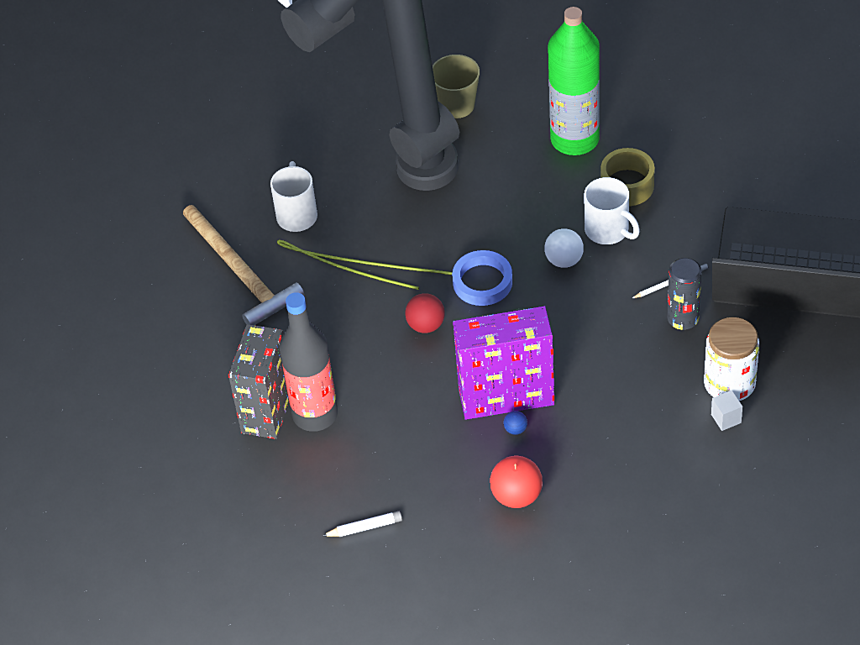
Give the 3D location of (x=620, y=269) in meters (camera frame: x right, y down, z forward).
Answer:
(0.326, -0.092, 3.888)

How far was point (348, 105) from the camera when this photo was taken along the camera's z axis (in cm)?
416.1

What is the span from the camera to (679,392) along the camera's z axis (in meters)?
3.72

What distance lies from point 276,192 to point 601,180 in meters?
0.56

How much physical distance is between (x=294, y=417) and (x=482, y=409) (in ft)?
1.01

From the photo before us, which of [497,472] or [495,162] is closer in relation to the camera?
[497,472]

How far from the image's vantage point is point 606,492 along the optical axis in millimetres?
3612

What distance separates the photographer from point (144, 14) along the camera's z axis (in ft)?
14.23

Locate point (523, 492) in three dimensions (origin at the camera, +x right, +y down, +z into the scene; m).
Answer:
(0.147, 0.267, 3.552)

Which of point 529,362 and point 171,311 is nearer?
point 529,362

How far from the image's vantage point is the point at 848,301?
12.231 ft

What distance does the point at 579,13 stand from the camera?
3.83 meters

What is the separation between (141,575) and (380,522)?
0.39 m

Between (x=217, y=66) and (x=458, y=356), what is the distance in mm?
947

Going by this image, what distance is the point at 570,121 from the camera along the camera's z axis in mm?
3983

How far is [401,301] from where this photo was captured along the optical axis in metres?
3.87
